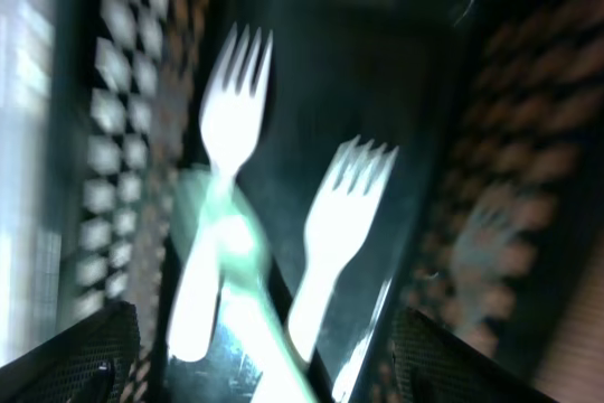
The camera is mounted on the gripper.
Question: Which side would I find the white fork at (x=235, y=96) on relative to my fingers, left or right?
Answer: Left.

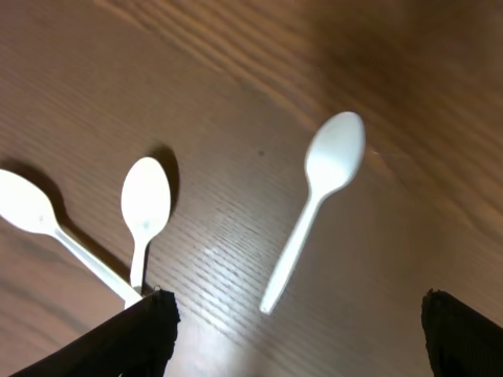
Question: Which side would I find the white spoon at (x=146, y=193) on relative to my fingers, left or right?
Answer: Left.

